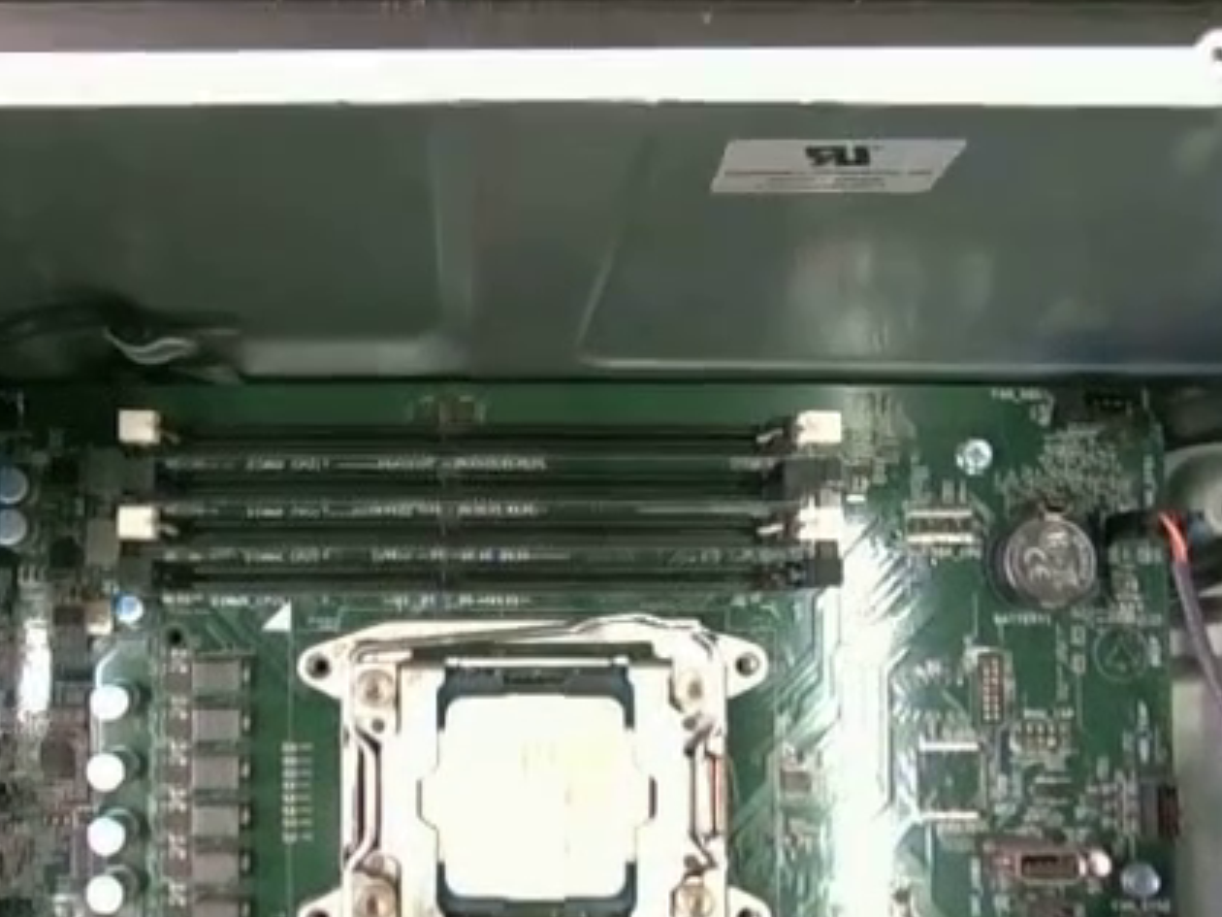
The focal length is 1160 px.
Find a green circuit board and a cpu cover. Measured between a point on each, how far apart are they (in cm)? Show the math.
Green circuit board: at (999, 743), depth: about 25.6 cm
Cpu cover: at (530, 662), depth: about 25.0 cm
Difference across the image: about 10.7 cm
Depth difference = 25.6 - 25.0 = 0.6 cm
Straight-line distance = sqrt(difference across the image^2 + depth difference^2) = sqrt(10.7^2 + 0.6^2) = 10.7 cm
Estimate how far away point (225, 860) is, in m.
0.246
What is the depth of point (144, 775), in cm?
25.4
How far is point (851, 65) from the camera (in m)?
0.109
